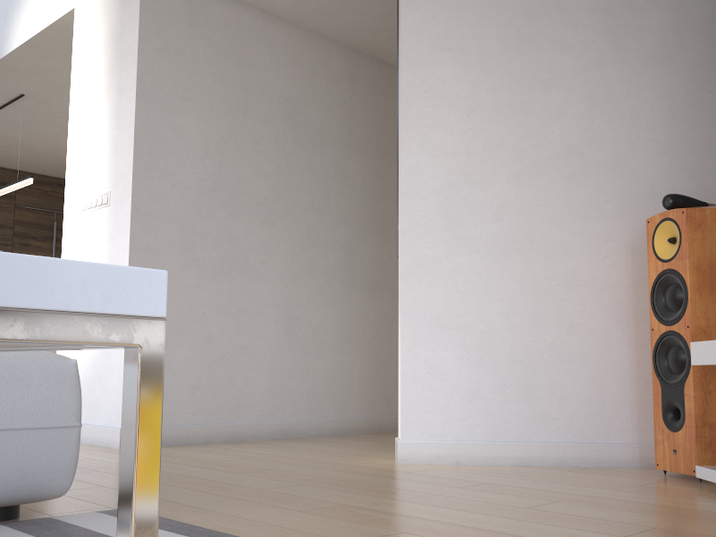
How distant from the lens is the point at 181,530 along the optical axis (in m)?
1.80

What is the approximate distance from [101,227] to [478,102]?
80.4 inches

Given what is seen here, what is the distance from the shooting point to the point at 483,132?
3544mm

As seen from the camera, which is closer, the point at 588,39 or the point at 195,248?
the point at 588,39

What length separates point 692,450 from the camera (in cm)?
292

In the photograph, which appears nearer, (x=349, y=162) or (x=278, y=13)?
(x=278, y=13)

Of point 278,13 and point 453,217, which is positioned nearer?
point 453,217

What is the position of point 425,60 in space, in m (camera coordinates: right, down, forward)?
(0.30, -0.93, 3.58)

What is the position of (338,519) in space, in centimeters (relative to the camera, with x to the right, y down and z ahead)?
(-5, 65, 205)

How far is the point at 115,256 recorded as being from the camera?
4.00 meters

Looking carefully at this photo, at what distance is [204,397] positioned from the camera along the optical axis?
416 centimetres

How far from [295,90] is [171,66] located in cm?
89

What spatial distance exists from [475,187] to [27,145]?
5.45 m

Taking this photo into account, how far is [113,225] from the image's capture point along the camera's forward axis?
4.05 metres

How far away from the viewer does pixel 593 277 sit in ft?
11.4

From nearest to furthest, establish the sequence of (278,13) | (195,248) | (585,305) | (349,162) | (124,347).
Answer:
(124,347)
(585,305)
(195,248)
(278,13)
(349,162)

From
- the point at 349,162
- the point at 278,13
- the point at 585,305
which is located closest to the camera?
the point at 585,305

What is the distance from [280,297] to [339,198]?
0.82 m

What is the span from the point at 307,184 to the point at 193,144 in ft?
2.74

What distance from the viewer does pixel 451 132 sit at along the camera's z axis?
354cm

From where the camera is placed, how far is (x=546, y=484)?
278cm

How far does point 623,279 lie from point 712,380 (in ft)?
2.17

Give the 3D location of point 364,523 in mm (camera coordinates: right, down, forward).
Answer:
(16, 646, 2006)
